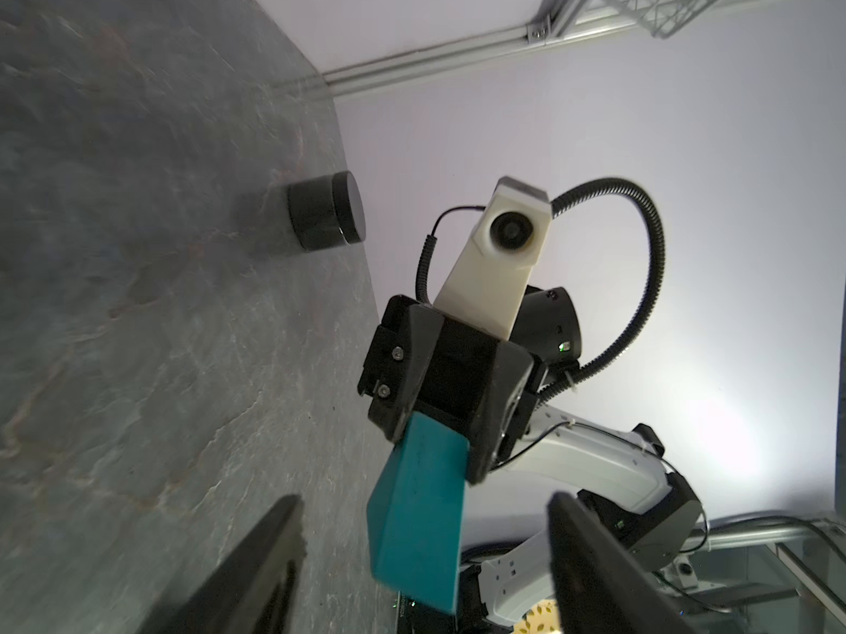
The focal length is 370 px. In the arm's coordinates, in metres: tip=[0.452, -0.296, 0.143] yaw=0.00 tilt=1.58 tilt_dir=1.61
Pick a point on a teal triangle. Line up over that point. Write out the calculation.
Teal triangle: pixel (415, 524)
Where the gripper would land: (12, 588)
Error right in the image ≈ 0.021 m
Error up in the image ≈ 0.012 m
Image right, in the arm's axes = (cos(yaw), sin(yaw)) = (cos(0.00), sin(0.00)) = (1.000, 0.000)
Image up, in the arm's axes = (-sin(yaw), cos(yaw)) = (0.000, 1.000)
Move = error right × image right + error up × image up = 0.021 × (1.000, 0.000) + 0.012 × (0.000, 1.000) = (0.021, 0.012) m
New position = tip + move = (0.452, -0.296) + (0.021, 0.012) = (0.473, -0.284) m
Distance to move = √(0.021² + 0.012²) = 0.024 m
Lined up before moving (within 0.02 m)? 0.024 ≥ 0.02, so no
